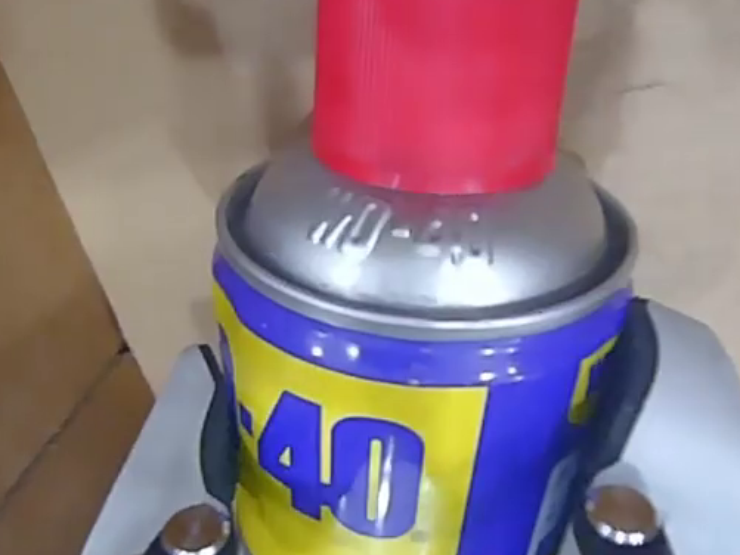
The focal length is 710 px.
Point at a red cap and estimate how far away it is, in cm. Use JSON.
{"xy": [451, 11], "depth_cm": 8.1}
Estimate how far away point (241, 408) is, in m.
0.109
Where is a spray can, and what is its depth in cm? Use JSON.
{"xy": [424, 276], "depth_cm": 9.0}
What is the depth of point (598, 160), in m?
0.136
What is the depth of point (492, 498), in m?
0.104
